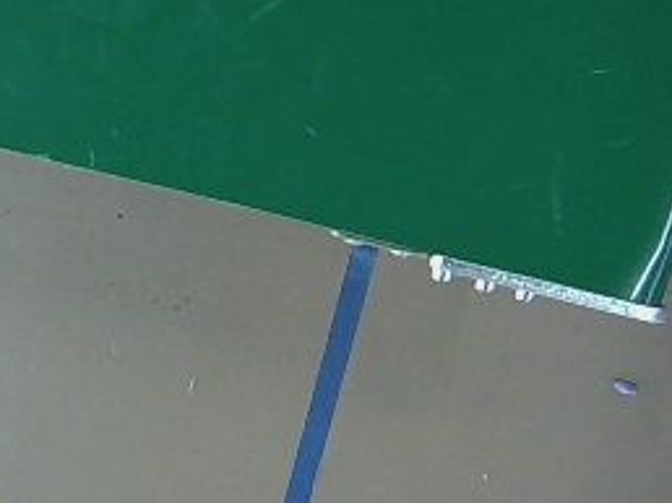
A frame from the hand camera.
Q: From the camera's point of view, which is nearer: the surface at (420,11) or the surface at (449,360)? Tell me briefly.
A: The surface at (420,11) is nearer.
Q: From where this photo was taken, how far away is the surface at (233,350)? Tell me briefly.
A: Estimated at 46.5 cm.
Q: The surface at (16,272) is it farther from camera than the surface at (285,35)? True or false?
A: true
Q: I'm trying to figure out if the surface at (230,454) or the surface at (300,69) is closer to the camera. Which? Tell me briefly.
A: The surface at (300,69), I think.
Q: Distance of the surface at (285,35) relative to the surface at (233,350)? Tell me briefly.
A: roughly 14.2 cm
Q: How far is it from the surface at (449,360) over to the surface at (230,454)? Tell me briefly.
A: Around 9.3 cm, point to point.
